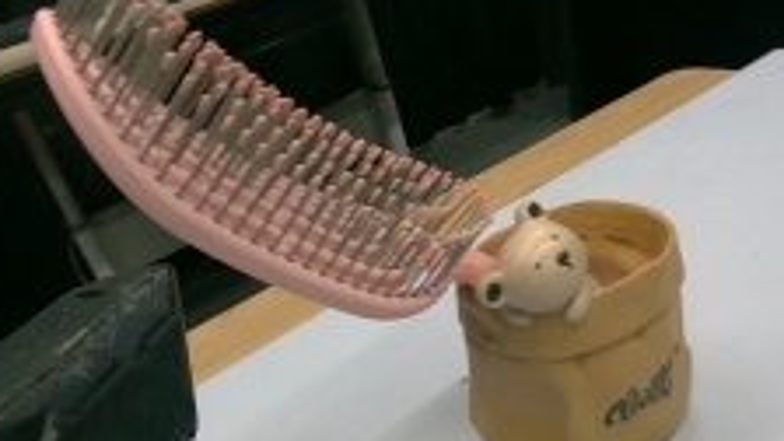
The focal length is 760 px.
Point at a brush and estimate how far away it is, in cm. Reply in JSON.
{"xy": [348, 222], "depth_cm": 19.2}
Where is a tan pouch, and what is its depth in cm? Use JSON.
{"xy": [582, 386], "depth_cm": 24.3}
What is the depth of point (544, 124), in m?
2.401
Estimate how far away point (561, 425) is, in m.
0.250
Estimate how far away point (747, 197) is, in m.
0.425
